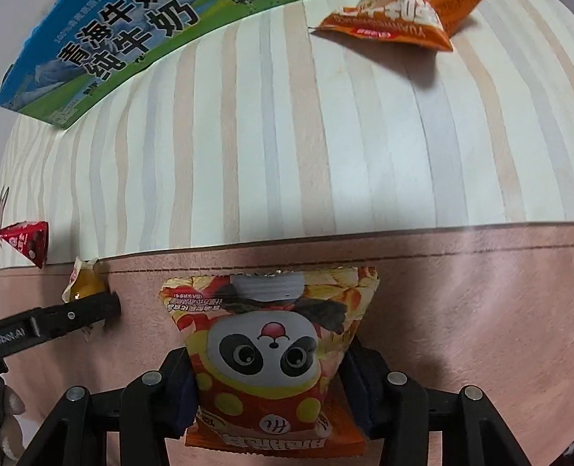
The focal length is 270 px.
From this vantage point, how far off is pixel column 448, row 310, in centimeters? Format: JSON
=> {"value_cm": 12.0}
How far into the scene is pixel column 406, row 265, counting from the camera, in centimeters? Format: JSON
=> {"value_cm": 13.0}
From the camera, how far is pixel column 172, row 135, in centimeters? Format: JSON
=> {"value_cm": 18.3}
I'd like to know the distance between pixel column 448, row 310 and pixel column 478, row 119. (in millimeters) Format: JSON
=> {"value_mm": 109}
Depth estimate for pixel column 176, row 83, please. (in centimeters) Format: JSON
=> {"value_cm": 18.8}
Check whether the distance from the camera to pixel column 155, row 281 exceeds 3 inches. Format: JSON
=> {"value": true}
